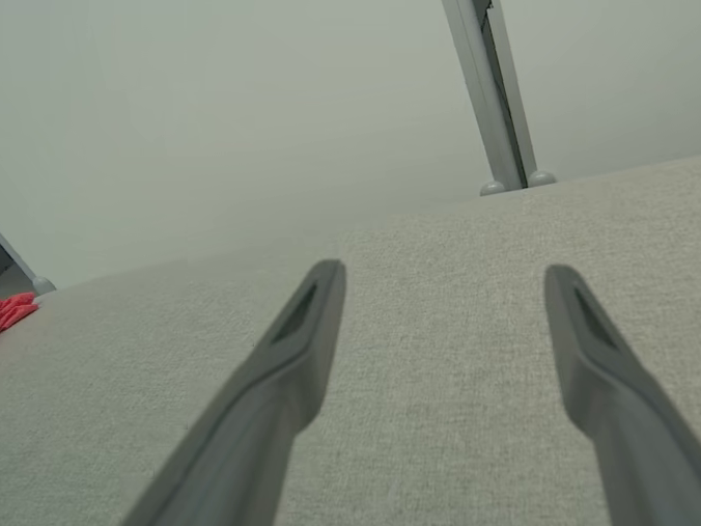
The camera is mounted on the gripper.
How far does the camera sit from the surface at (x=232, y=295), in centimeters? 43.1 centimeters.
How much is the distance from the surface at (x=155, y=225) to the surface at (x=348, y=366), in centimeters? 76.9 centimeters.
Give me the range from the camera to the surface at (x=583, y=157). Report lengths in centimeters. 63.7 centimeters.
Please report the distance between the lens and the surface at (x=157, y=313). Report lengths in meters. 0.459 meters.
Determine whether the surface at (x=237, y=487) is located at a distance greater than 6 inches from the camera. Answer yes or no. No.
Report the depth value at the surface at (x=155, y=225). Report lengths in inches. 38.1 inches.
